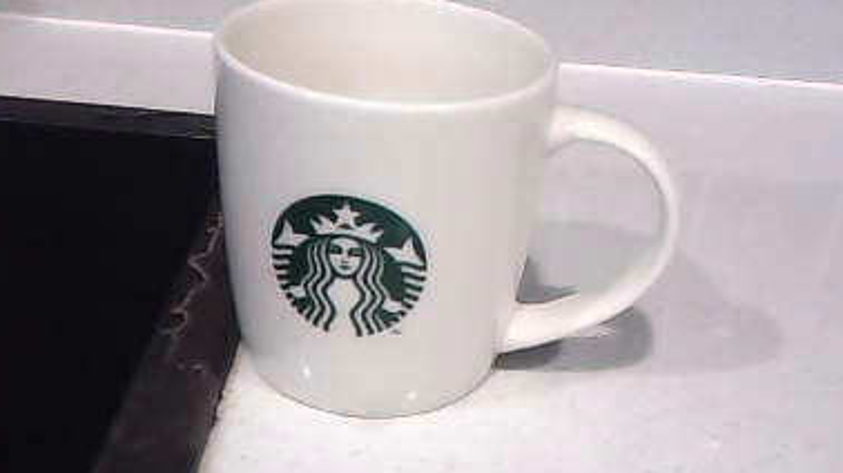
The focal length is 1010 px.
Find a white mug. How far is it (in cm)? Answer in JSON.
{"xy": [389, 121], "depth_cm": 22.5}
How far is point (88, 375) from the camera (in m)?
0.47
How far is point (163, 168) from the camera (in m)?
0.41
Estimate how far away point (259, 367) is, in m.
0.29
